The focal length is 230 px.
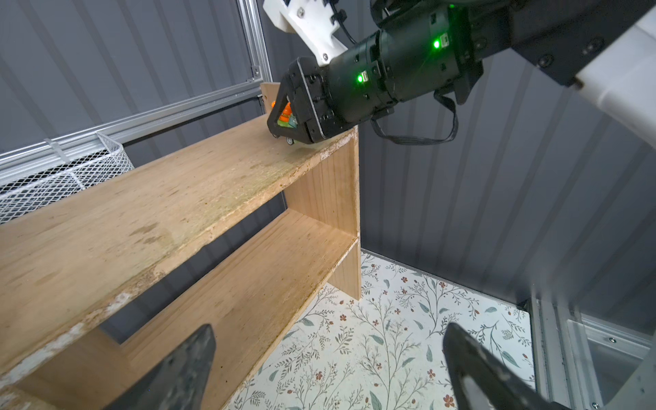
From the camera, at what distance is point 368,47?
0.182 meters

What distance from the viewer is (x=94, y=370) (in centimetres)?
22.8

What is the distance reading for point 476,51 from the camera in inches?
5.72

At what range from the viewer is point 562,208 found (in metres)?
0.429

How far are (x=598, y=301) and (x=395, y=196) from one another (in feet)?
1.524

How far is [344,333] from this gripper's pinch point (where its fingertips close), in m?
0.506

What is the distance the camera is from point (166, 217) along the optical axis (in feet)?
0.708

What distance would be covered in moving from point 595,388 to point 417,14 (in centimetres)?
66.7

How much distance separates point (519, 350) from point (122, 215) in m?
0.708

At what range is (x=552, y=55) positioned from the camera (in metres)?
0.126

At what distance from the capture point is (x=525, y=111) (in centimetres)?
38.5

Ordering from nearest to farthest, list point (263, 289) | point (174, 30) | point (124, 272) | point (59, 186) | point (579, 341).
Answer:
point (124, 272), point (59, 186), point (263, 289), point (174, 30), point (579, 341)

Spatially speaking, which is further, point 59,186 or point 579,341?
point 579,341

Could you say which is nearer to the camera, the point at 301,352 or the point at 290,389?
the point at 290,389

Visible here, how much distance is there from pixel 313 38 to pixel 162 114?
0.367 metres

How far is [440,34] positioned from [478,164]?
1.285 ft

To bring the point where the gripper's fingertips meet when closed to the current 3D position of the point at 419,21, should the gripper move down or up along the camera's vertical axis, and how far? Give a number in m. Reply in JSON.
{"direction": "up", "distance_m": 0.166}

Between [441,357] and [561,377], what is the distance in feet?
0.688

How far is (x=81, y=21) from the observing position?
337 mm

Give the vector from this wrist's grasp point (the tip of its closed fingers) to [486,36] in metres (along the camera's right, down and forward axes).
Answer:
(0.096, -0.145, 0.044)

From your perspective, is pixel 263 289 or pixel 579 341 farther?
pixel 579 341

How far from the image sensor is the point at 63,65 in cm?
33.2

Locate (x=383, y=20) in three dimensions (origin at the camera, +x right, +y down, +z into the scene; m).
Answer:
(0.040, -0.126, 0.168)

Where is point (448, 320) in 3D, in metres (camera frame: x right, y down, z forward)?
(0.281, 0.253, 0.540)

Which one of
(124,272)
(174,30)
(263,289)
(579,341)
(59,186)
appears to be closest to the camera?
(124,272)

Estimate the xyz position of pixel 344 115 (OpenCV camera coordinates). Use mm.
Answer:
(15, -78, 215)

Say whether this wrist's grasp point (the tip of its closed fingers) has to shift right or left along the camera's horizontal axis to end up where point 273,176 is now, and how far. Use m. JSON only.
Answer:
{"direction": "left", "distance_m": 0.060}
